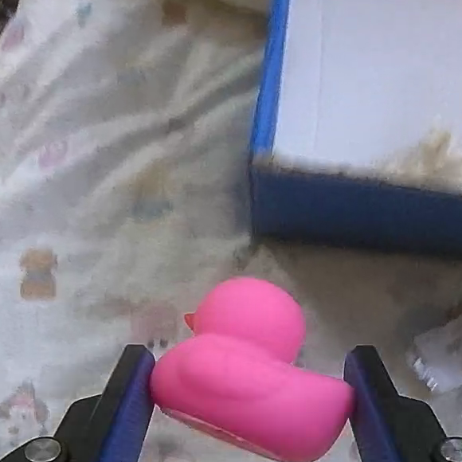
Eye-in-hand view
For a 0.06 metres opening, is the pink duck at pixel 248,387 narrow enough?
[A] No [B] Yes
B

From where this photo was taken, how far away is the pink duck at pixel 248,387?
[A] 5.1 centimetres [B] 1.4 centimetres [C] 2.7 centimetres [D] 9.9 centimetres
D

